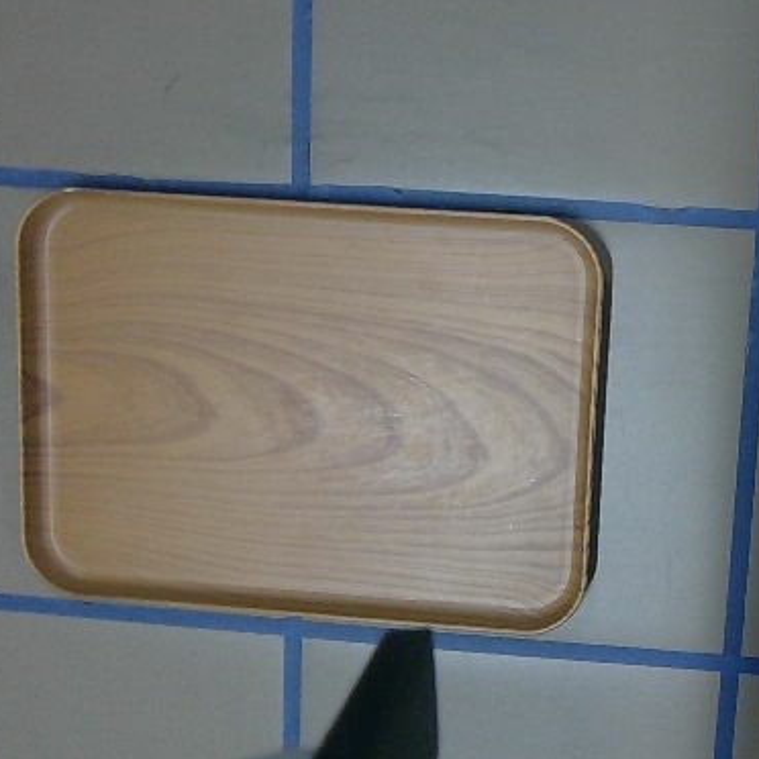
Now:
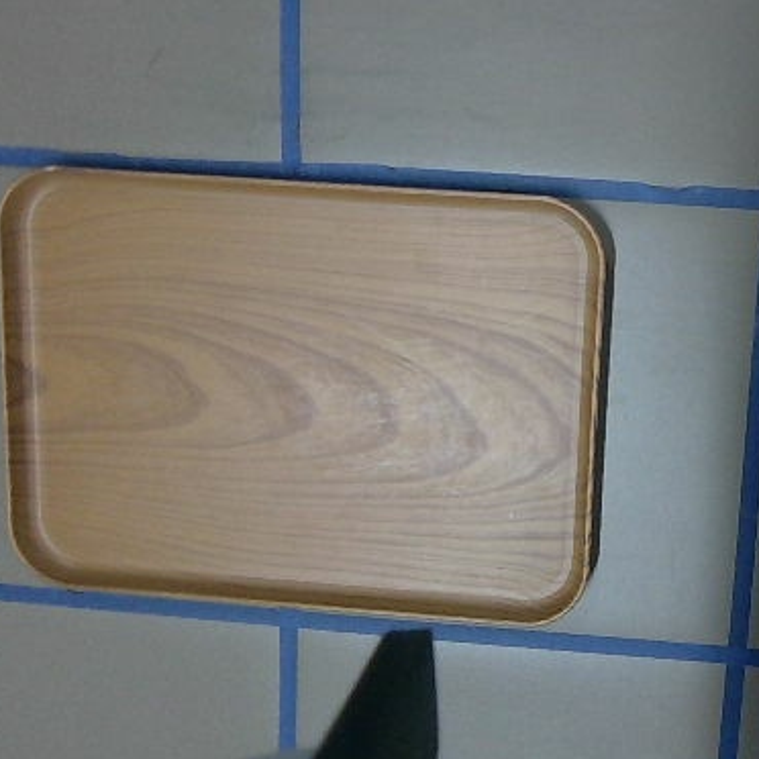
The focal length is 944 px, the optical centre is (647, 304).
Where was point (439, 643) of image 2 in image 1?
[440, 651]
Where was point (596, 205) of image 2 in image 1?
[595, 225]
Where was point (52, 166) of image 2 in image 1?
[69, 187]
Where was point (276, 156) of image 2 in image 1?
[286, 178]
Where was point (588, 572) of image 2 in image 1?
[586, 581]
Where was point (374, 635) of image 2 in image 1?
[374, 639]
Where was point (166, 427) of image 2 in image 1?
[176, 440]
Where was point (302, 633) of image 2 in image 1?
[307, 642]
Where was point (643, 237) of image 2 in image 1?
[641, 256]
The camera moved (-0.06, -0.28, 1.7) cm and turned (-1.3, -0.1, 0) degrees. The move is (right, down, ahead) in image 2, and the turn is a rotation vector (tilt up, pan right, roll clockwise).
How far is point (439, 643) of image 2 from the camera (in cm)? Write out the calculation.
Match in image 1: (440, 651)
Lens distortion: small
Without the rotation = (440, 651) rotated by (1.3, 0.1, 0) degrees = (443, 627)
Shift in y = 627 - 643 = -16 px
Pixels from centre = 627 - 304 = 323 px
Depth = (focal length × move down - pixels from centre × move ahead) / shift = (944 × (-0.28) - 323 × 1.7) / (-16) = (-264.32 - 549.1) / (-16) = -813.42 / (-16) = 50.8 cm
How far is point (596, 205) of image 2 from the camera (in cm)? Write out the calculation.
Match in image 1: (595, 225)
Lens distortion: small
Without the rotation = (595, 225) rotated by (1.3, 0.1, 0) degrees = (597, 203)
Shift in y = 203 - 205 = -2 px, too small to triangulate
Depth ≈ 47.2 cm
